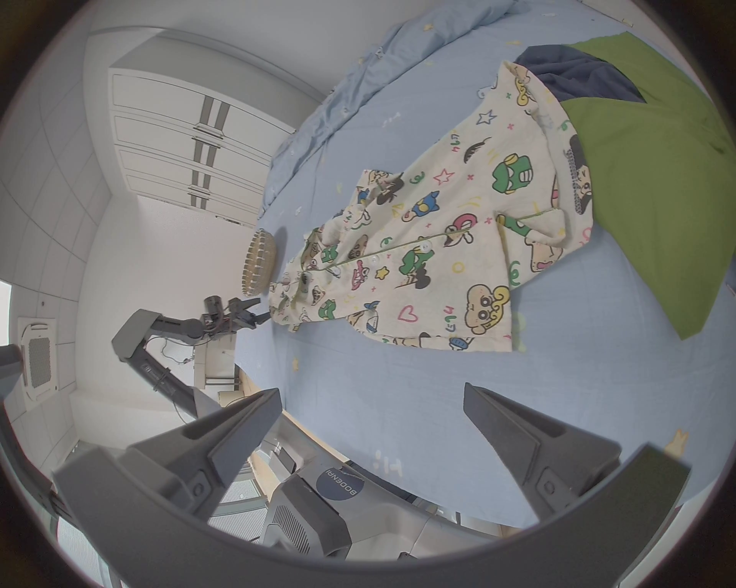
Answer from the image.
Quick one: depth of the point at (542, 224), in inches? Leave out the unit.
5.4
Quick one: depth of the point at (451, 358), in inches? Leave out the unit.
7.7
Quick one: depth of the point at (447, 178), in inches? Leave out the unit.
8.9
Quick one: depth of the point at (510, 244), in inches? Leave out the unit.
5.9
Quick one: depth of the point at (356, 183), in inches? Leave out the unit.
15.6
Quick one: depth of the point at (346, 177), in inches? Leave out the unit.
17.1
